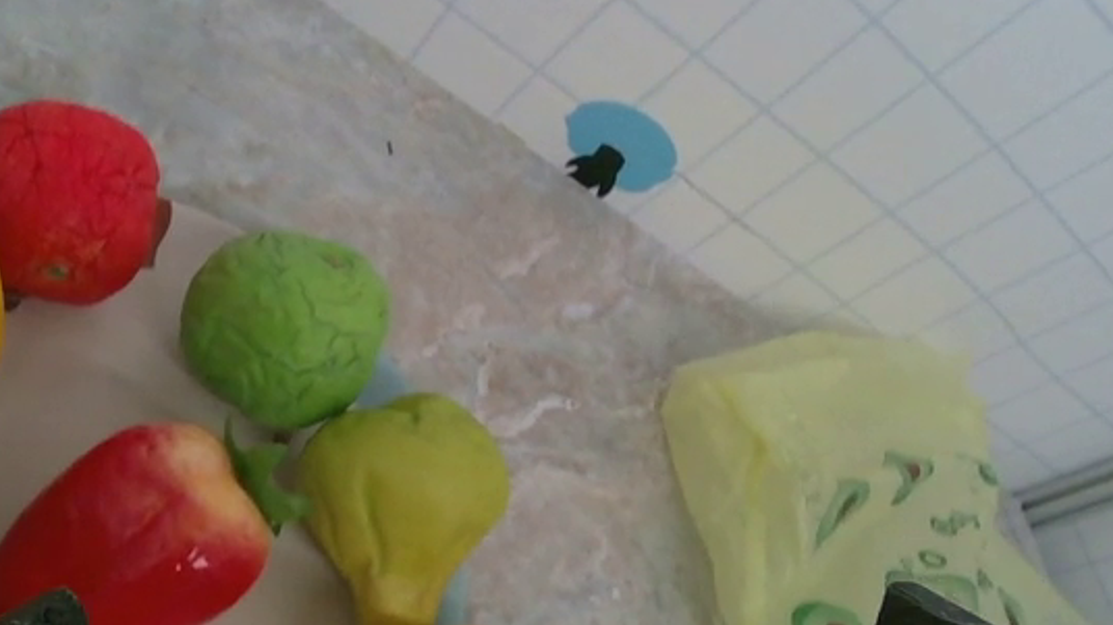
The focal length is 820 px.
On the image's horizontal axis, does the green pear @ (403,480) fall left or right of the red strawberry @ (150,528)?
Right.

Is the green pear narrow enough for a parallel gripper with a 20 cm stroke?
Yes.

